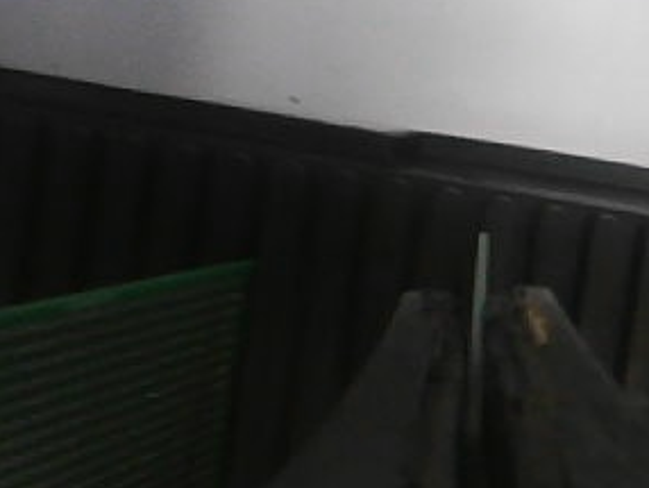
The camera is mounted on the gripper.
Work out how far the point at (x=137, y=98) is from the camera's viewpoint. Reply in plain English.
Looks like 0.228 m.
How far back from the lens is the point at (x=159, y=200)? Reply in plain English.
Approximately 0.199 m.
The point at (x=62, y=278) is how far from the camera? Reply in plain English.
0.203 m, roughly.
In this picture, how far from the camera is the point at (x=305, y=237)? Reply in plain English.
0.197 m, roughly.
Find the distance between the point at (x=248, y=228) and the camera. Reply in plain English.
0.198 m, roughly.
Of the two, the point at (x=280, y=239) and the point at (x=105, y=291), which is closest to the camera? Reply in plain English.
The point at (x=105, y=291) is nearer the lens.
